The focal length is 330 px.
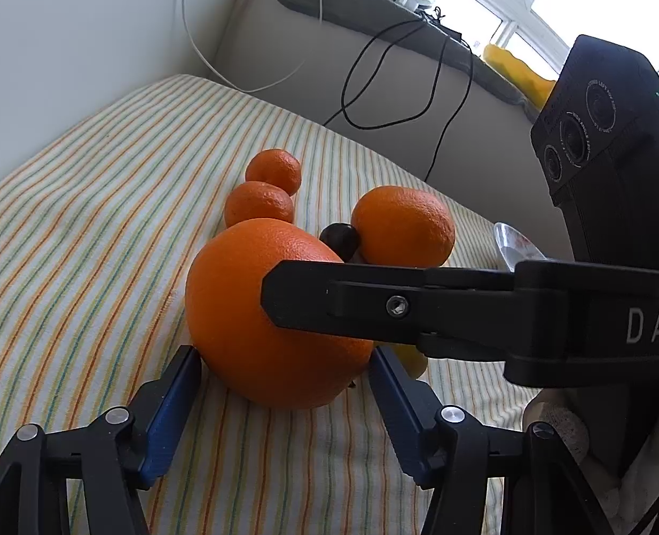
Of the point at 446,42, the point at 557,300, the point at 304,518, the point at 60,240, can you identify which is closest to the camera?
the point at 557,300

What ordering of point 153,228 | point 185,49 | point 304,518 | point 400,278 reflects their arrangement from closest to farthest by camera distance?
1. point 400,278
2. point 304,518
3. point 153,228
4. point 185,49

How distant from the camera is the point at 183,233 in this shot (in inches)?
6.46

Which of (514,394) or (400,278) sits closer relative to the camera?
(400,278)

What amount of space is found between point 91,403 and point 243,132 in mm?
249

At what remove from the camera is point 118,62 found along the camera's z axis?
0.191 meters

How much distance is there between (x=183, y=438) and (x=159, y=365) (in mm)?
31

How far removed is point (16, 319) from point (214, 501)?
0.109m

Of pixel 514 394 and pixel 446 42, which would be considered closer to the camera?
pixel 514 394

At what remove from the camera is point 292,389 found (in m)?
0.100

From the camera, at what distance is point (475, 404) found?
0.184 metres

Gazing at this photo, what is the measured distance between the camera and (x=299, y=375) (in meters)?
0.098

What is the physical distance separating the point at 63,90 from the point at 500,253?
38.6cm

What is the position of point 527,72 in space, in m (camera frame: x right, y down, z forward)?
(0.355, -0.327, 0.414)

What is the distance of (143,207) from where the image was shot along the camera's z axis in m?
0.161

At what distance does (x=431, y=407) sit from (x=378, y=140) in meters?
0.495

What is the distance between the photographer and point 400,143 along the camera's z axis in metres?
0.513

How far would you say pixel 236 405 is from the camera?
0.119 m

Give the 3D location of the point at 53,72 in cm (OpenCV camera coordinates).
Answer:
(-16.8, -12.6, 12.2)

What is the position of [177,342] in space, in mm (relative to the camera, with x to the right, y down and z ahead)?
(-63, 32, 123)

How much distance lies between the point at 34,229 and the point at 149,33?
219 millimetres

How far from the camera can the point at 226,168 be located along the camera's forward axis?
0.223m

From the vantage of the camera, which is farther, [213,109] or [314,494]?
[213,109]
